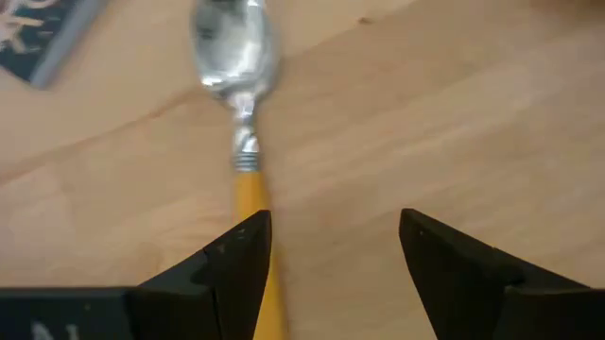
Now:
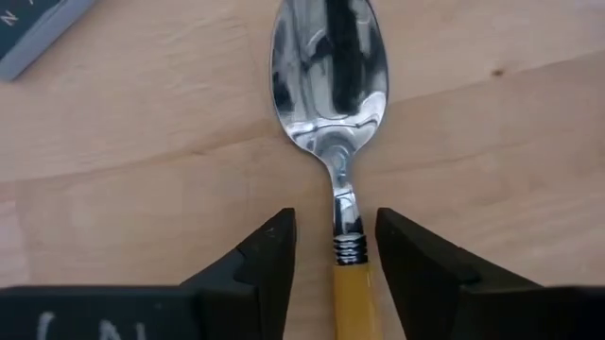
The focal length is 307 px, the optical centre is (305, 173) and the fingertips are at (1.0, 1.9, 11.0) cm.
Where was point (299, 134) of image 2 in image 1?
[211, 85]
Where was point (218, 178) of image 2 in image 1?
[171, 131]
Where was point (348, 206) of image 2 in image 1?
[246, 133]
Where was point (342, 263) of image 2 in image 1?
[240, 172]
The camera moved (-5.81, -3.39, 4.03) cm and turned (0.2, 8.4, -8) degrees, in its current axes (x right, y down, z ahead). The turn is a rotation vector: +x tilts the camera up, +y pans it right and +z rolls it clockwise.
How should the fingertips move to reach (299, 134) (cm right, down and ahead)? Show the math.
Match in image 1: (211, 85)
Lens distortion: small
With the camera's turn undone = (211, 85) rotated by (-0.2, -8.4, 8) degrees = (174, 65)
Parallax in x = 174 - 299 = -125 px
Pixels from centre = 174 - 305 = -131 px
Depth = (focal length * move right - pixels from centre * move ahead) / parallax = (307 * (-5.81) - (-131) * 4.03) / (-125) = (-1783.67 - (-527.93)) / (-125) = -1255.74 / (-125) = 10.0 cm
Right of the camera = (x - centre x) * depth / focal length = (299 - 305) * 10.0 / 307 = -0.2 cm
Down from the camera = (y - centre y) * depth / focal length = (134 - 173) * 10.0 / 307 = -1.3 cm
From the fingertips = (right, down, depth) - fingertips = (-0.2, -1.3, 10.0) - (1.0, 1.9, 11.0) = (-1.2, -3.2, -1.0) cm
Would the fingertips close on that exact spot? no
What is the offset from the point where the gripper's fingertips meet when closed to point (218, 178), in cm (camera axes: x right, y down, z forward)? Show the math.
Match in image 1: (171, 131)
Lens distortion: small
With the camera's turn undone = (171, 131) rotated by (-0.2, -8.4, 8) degrees = (122, 106)
Parallax in x = 122 - 218 = -96 px
Pixels from centre = 122 - 305 = -183 px
Depth = (focal length * move right - pixels from centre * move ahead) / parallax = (307 * (-5.81) - (-183) * 4.03) / (-96) = (-1783.67 - (-737.49)) / (-96) = -1046.18 / (-96) = 10.9 cm
Right of the camera = (x - centre x) * depth / focal length = (218 - 305) * 10.9 / 307 = -3.1 cm
Down from the camera = (y - centre y) * depth / focal length = (178 - 173) * 10.9 / 307 = 0.2 cm
From the fingertips = (right, down, depth) - fingertips = (-3.1, 0.2, 10.9) - (1.0, 1.9, 11.0) = (-4.1, -1.7, -0.1) cm
Would the fingertips close on that exact spot? maybe
